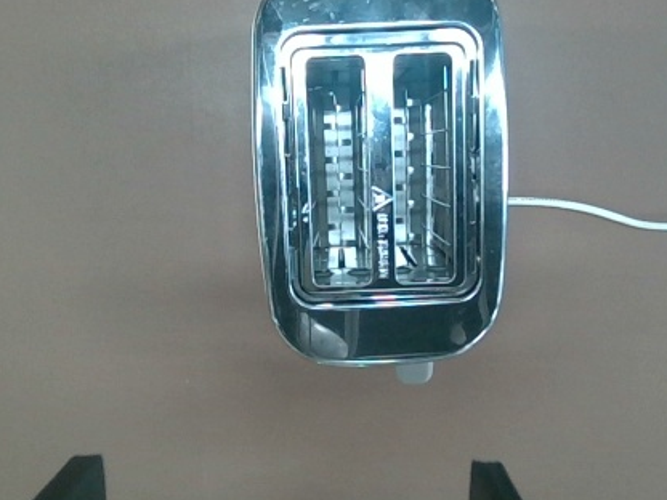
Input: How long would a straight line from pixel (x=444, y=237) to pixel (x=510, y=236) be in millimetres?
Output: Roughly 172 mm.
Input: What's the distance from my viewpoint to pixel (x=149, y=489) in millimetres?
Output: Roughly 605 mm.
Input: distance from camera to the beige toaster at (x=379, y=205) in millimetres?
Output: Roughly 382 mm.
Input: Of pixel (x=510, y=236) and pixel (x=444, y=237), which sits deeper in the scene?
Output: Pixel (x=510, y=236).
Input: Guess how far pixel (x=377, y=197) is from the lens. Use millimetres.
Output: Roughly 382 mm.
